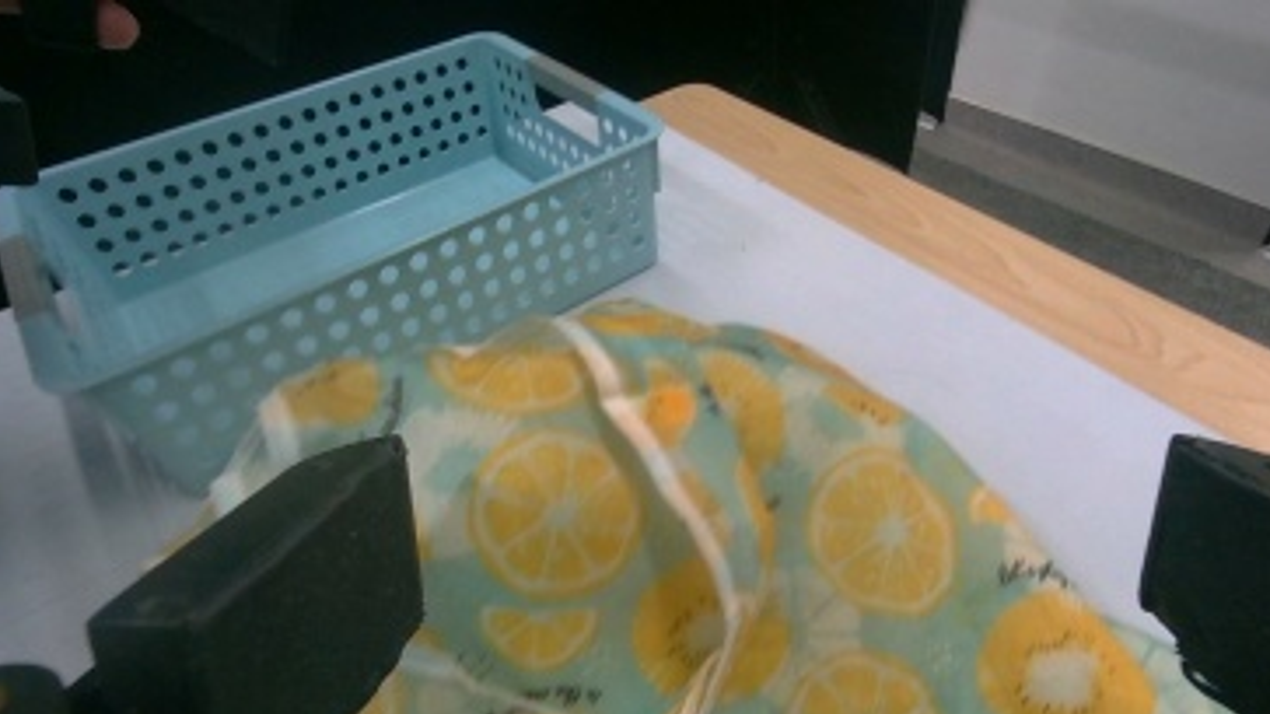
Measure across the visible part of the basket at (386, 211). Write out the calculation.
True size ≈ 28.2 cm
Opposite edges: (33, 361), (657, 153)
Apparent size = sqrt((657 - 33)^2 + (361 - 153)^2) = 658 px
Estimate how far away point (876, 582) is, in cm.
23.2
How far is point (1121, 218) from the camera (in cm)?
153.8
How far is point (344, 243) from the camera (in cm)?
48.6
